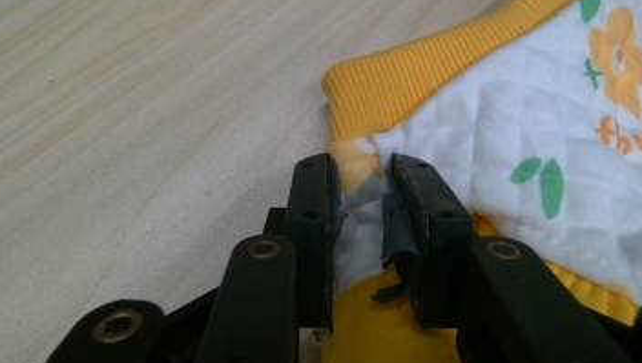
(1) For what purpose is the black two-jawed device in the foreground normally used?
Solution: Gripping and holding objects
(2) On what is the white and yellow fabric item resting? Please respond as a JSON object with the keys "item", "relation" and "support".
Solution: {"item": "white and yellow fabric item", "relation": "on", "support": "light wood-grain surface"}
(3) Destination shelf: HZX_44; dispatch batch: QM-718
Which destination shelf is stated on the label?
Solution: HZX_44
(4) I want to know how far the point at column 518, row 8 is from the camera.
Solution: Relative to the camera, the point at column 518, row 8 sits at a depth of 95 mm.
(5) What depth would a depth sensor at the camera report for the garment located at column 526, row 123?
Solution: The garment located at column 526, row 123 sits 82 mm from the camera.
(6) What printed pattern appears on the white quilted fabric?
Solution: Flowers and green leaves
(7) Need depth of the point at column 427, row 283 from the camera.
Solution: The photo places the point at column 427, row 283 at a depth of 72 mm.
